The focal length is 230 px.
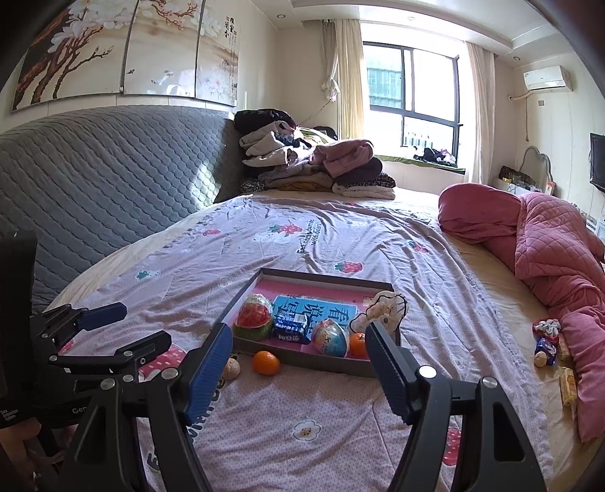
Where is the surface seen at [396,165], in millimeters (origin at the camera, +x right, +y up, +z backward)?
(1210, 1239, -2544)

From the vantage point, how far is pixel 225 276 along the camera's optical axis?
531 millimetres

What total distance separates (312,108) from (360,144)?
1.689 m

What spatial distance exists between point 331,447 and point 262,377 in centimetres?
14.1

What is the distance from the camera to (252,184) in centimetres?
143.2

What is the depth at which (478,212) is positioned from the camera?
0.687 meters

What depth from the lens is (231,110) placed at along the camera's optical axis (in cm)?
159.5

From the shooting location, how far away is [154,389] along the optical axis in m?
0.065

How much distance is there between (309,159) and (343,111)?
54.40 inches

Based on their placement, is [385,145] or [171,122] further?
[385,145]

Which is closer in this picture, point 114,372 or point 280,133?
point 114,372

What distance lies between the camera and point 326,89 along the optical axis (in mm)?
2178

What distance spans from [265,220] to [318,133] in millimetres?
1429

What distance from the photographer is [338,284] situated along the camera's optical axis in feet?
1.658

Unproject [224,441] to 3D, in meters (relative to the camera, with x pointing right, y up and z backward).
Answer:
(-0.094, -0.217, -0.213)

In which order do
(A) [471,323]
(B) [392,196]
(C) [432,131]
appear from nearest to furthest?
(A) [471,323] → (B) [392,196] → (C) [432,131]

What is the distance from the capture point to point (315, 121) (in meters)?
2.446

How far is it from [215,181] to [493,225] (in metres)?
1.383

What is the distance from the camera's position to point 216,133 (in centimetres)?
118.9

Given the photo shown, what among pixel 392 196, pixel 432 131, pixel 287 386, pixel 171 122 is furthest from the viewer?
pixel 432 131

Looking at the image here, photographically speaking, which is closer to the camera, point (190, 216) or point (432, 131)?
point (190, 216)

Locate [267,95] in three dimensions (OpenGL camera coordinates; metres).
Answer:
(-0.374, 1.955, -2.153)

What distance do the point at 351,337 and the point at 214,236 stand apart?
22.98 inches
